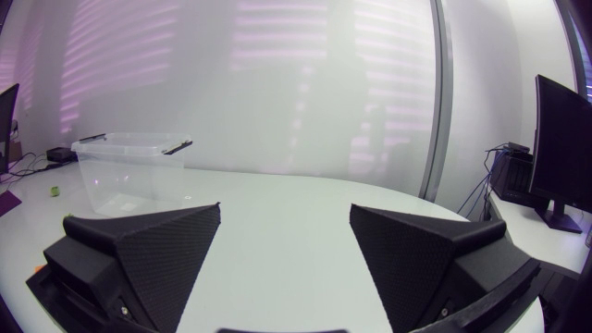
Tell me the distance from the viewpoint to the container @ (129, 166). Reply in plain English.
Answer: 12.5 inches or so.
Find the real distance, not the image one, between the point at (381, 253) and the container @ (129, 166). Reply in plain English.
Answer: Roughly 16.4 inches.
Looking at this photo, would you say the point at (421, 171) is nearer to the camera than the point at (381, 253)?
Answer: No
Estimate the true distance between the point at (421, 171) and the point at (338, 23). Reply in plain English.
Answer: Approximately 29.8 inches.
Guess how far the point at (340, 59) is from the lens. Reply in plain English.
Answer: Its depth is about 29.0 inches.
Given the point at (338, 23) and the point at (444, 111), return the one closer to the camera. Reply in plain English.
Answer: The point at (444, 111) is closest.
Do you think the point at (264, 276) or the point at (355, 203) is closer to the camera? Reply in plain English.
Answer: It's the point at (264, 276).
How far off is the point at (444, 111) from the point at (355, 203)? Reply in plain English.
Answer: ~16.9 inches
